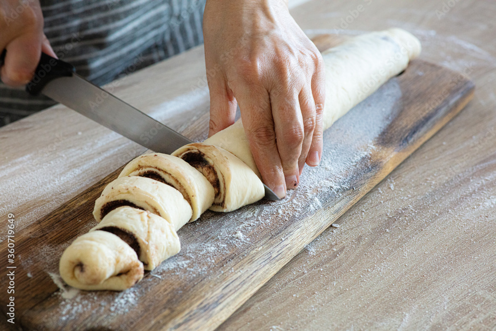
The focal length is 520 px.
<question>What's the length of the vector from the black knife handle located at (x=48, y=73) to the dough roll end located at (x=100, y=263)? [mm] A rough figure will do. Answer in a sentence.</question>
<answer>The distance from the black knife handle located at (x=48, y=73) to the dough roll end located at (x=100, y=263) is 199 millimeters.</answer>
<question>Find the depth of the black knife handle located at (x=48, y=73). [mm] A rough figure will do. Answer in a sentence.</question>
<answer>The distance between the lens and the black knife handle located at (x=48, y=73) is 426 millimeters.</answer>
<question>What's the range from the camera to the spot at pixel (x=103, y=166)? [mm] A rough figure will do. Answer in a sentence.</question>
<answer>Seen from the camera, the spot at pixel (x=103, y=166) lies at a depth of 453 millimeters.</answer>
<question>What's the distance from my viewpoint to the dough roll end? [mm] A rough figure will do. Answer in a sentence.</question>
<answer>The dough roll end is at a depth of 299 millimeters.</answer>
<question>Is the spot at pixel (x=6, y=276) farther from the camera than the spot at pixel (x=358, y=186), or is it the other way around? Answer in a sentence.</question>
<answer>Of the spot at pixel (x=6, y=276) and the spot at pixel (x=358, y=186), the one sitting further away is the spot at pixel (x=358, y=186).</answer>
<question>What's the distance from my viewpoint to the spot at pixel (x=337, y=138)? [mm] A rough figure will do. Answer in a sentence.</question>
<answer>The spot at pixel (x=337, y=138) has a depth from the camera of 463 millimeters.</answer>
<question>What is the true 3D distance from the spot at pixel (x=103, y=166) to the spot at pixel (x=358, y=186)? [mm] A rough figure will do. Answer in a sentence.</question>
<answer>A string stretched from the spot at pixel (x=103, y=166) to the spot at pixel (x=358, y=186) would measure 217 millimeters.</answer>
<question>need distance the spot at pixel (x=6, y=276) to the spot at pixel (x=337, y=138)
[mm] A rough figure will do. Answer in a sentence.</question>
<answer>The vector from the spot at pixel (x=6, y=276) to the spot at pixel (x=337, y=138) has a length of 284 millimeters.</answer>
